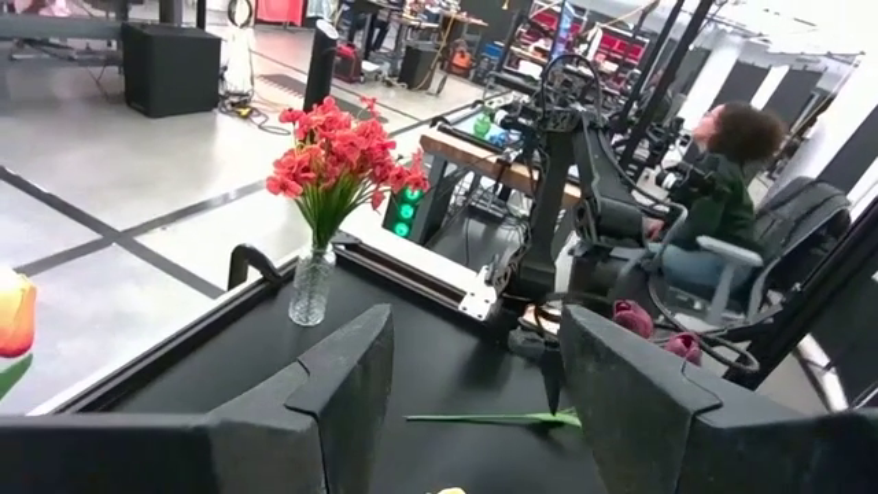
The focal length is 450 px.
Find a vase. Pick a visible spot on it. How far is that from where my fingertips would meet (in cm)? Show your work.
Where the fingertips would meet: at (483, 328), depth ≈ 11.0 cm
Vase: at (316, 266), depth ≈ 64.1 cm
Forward = object depth − fingertip depth = 64.1 − 11.0 = 53.1 cm
Right of the fingertips ≈ -19.1 cm
Down from the fingertips ≈ 0.4 cm
Total distance = √(forward² + right² + down²) = √(53.1² + (-19.1)² + 0.4²) = 56.4 cm
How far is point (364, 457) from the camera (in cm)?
8.1
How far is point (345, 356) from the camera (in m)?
0.077
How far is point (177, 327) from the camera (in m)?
0.589
